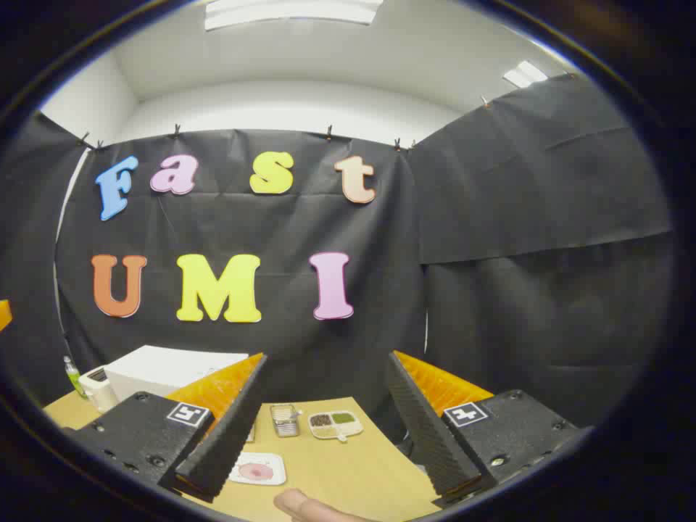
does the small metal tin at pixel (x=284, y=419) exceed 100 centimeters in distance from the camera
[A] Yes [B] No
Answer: B
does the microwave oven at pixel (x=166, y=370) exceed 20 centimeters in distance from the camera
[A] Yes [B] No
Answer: A
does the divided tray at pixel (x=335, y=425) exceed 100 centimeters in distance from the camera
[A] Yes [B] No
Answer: B
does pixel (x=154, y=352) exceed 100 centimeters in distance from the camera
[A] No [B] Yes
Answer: A
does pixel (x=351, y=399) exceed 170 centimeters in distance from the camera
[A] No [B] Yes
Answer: A
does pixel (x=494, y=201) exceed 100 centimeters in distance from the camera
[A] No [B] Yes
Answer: A
